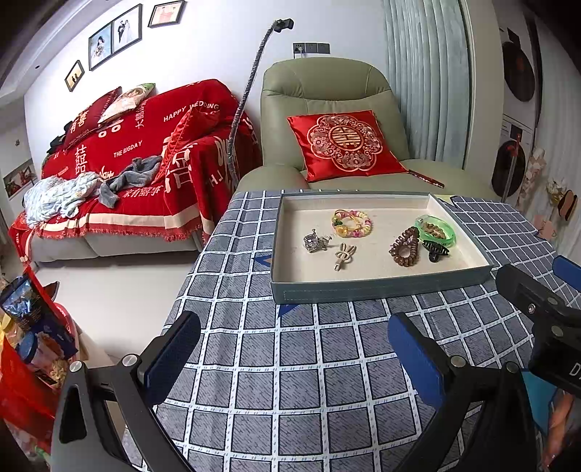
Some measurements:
the grey-blue tray at [378, 289] z distance from camera: 22.3 centimeters
proximity winner the beige hair clip at [343, 255] vs the sofa at [138, 153]: the beige hair clip
distance the beige hair clip at [343, 255] to the grey-blue tray at [378, 289]: 7.8 centimeters
